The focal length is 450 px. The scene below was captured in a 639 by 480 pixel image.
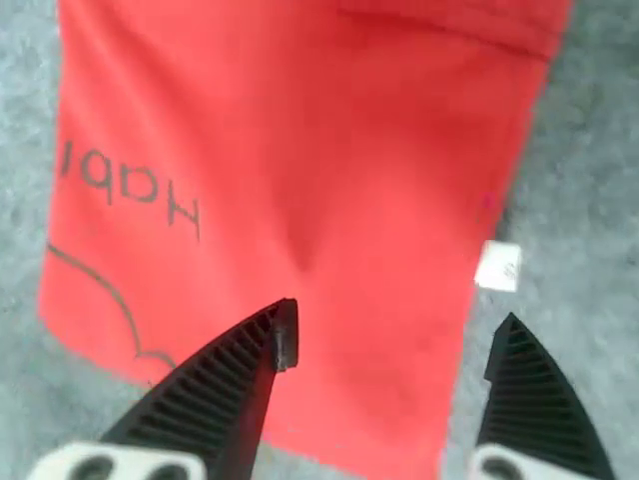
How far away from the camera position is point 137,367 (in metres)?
0.194

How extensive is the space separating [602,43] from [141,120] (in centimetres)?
15.0

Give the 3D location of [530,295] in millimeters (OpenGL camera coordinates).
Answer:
(68, -19, -155)

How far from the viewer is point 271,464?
19.8 centimetres

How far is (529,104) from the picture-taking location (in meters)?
0.138

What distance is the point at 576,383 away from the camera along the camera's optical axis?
162 millimetres

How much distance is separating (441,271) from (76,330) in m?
0.155

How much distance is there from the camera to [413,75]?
141 millimetres

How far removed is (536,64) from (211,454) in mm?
134

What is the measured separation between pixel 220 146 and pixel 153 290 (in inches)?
2.61

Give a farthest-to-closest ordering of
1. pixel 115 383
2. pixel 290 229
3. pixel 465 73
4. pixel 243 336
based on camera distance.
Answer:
pixel 115 383 → pixel 290 229 → pixel 465 73 → pixel 243 336

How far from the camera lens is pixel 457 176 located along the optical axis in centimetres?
14.8

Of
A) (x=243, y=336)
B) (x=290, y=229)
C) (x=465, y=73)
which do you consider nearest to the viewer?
(x=243, y=336)

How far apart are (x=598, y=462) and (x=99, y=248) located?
0.577ft

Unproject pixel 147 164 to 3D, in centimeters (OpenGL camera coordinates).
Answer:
(-6.8, 2.8, -16.6)

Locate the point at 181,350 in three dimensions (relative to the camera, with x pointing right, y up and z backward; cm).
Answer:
(-6.3, -4.6, -18.7)

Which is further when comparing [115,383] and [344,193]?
[115,383]

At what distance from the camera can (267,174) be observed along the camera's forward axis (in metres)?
0.159

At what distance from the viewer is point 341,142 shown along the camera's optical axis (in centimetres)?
15.1

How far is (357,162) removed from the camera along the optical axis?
152 mm

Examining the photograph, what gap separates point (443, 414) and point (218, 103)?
5.60 inches

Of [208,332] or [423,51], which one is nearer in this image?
[423,51]

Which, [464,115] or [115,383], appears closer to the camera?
[464,115]
